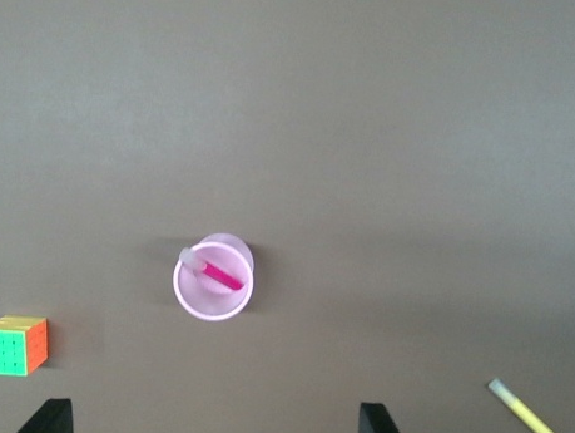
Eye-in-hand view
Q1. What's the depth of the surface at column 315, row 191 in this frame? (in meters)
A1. about 0.626 m

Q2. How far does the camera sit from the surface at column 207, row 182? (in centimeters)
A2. about 62.2 cm

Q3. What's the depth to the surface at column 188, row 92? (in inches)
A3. about 24.1 in

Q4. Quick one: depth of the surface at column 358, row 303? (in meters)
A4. about 0.640 m

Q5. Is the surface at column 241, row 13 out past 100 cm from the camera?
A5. no

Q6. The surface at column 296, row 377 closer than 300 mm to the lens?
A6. no

